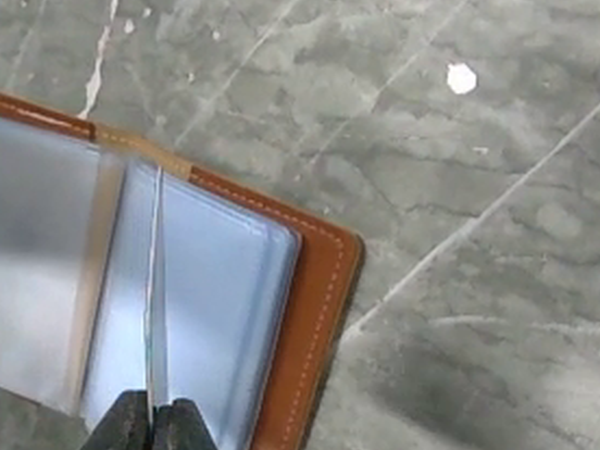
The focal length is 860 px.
farther from viewpoint point column 122, row 283 vs point column 444, row 98: Point column 122, row 283.
camera range to point column 483, row 429: 210 mm.
more distant of point column 196, row 194 / point column 548, row 240: Point column 196, row 194.
point column 585, row 355 observed depth: 196 mm.
measured depth of point column 535, row 9: 197 mm.
